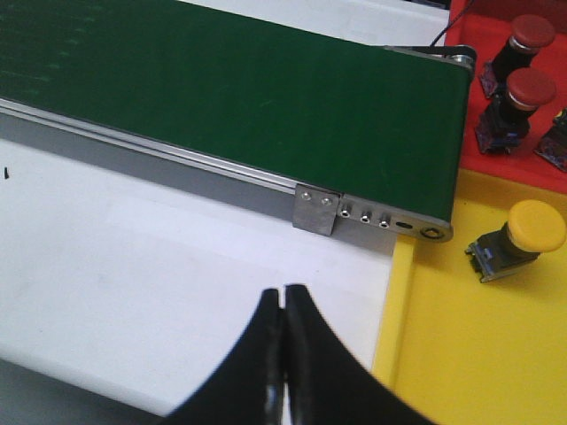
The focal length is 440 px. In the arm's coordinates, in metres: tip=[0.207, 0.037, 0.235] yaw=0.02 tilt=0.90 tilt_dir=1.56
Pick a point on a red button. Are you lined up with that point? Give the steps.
Red button: pixel (532, 30)
Where the gripper would land if it went straight down: (280, 411)
Gap right in the image ≈ 0.221 m
Gap up in the image ≈ 0.291 m
Image right, in the arm's axes = (cos(yaw), sin(yaw)) = (cos(0.02), sin(0.02)) = (1.000, 0.020)
Image up, in the arm's axes = (-sin(yaw), cos(yaw)) = (-0.020, 1.000)
Move = gap right × image right + gap up × image up = 0.221 × (1.000, 0.020) + 0.291 × (-0.020, 1.000) = (0.215, 0.295) m
Goal = tip + move = (0.207, 0.037) + (0.215, 0.295) = (0.422, 0.332) m
Distance to move = √(0.215² + 0.295²) = 0.365 m
Lined up (within 0.02 m)? 0.365 ≥ 0.02, so no
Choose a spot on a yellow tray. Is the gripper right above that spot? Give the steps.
Yellow tray: pixel (471, 351)
Where the gripper would land if it went straight down: (280, 411)
Gap right in the image ≈ 0.143 m
Gap up in the image ≈ 0.039 m
Image right, in the arm's axes = (cos(yaw), sin(yaw)) = (cos(0.02), sin(0.02)) = (1.000, 0.020)
Image up, in the arm's axes = (-sin(yaw), cos(yaw)) = (-0.020, 1.000)
Move = gap right × image right + gap up × image up = 0.143 × (1.000, 0.020) + 0.039 × (-0.020, 1.000) = (0.142, 0.042) m
Goal = tip + move = (0.207, 0.037) + (0.142, 0.042) = (0.349, 0.079) m
Distance to move = √(0.142² + 0.042²) = 0.148 m
Lined up (within 0.02 m)? 0.148 ≥ 0.02, so no
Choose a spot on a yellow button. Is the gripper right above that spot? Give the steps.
Yellow button: pixel (536, 225)
Where the gripper would land if it went straight down: (280, 411)
Gap right in the image ≈ 0.170 m
Gap up in the image ≈ 0.103 m
Image right, in the arm's axes = (cos(yaw), sin(yaw)) = (cos(0.02), sin(0.02)) = (1.000, 0.020)
Image up, in the arm's axes = (-sin(yaw), cos(yaw)) = (-0.020, 1.000)
Move = gap right × image right + gap up × image up = 0.170 × (1.000, 0.020) + 0.103 × (-0.020, 1.000) = (0.168, 0.106) m
Goal = tip + move = (0.207, 0.037) + (0.168, 0.106) = (0.375, 0.143) m
Distance to move = √(0.168² + 0.106²) = 0.199 m
Lined up (within 0.02 m)? 0.199 ≥ 0.02, so no
